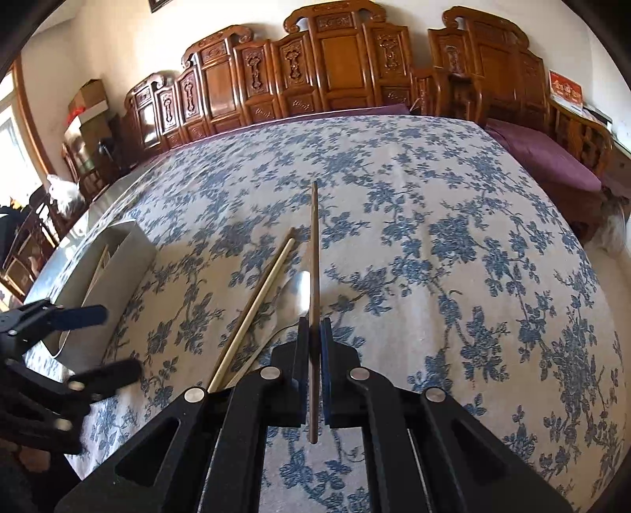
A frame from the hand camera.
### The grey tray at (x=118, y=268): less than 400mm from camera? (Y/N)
Y

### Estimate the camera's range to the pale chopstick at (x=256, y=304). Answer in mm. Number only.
190

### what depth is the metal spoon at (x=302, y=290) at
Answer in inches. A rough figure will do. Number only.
8

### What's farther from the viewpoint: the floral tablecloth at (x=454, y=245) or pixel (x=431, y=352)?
floral tablecloth at (x=454, y=245)

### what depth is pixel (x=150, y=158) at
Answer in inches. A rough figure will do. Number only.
56

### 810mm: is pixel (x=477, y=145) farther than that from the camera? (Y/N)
N

